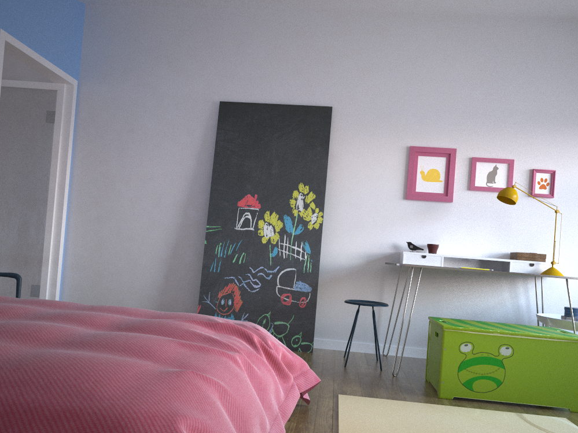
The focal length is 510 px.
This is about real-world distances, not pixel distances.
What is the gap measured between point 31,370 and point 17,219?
3.75 meters

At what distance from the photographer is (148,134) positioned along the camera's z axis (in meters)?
4.49

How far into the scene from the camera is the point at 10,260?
172 inches

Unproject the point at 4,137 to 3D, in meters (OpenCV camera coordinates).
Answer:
(-2.46, -0.68, 4.46)

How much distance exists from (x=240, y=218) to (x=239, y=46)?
1495mm

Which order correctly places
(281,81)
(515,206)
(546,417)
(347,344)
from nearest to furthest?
(546,417)
(347,344)
(515,206)
(281,81)

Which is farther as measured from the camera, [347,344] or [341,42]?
[341,42]

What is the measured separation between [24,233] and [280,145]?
2.32 m

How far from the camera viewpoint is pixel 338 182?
4295mm

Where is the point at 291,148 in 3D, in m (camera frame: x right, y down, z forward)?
(0.02, -0.56, 4.28)

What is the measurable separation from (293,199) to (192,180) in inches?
35.5

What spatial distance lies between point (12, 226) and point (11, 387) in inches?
151

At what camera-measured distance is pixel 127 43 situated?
4.57 metres

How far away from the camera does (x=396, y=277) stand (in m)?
4.19

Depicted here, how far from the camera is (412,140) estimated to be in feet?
14.0

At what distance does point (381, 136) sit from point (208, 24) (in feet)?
5.83

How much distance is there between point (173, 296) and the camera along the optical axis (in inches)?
171

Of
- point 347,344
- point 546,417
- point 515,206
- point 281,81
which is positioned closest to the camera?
point 546,417

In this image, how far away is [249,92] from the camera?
4429mm

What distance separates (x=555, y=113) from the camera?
418 centimetres

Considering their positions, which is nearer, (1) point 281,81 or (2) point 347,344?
(2) point 347,344

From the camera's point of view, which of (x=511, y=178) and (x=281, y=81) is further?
(x=281, y=81)

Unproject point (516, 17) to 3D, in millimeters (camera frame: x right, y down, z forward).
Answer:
(1854, -1615, 4269)
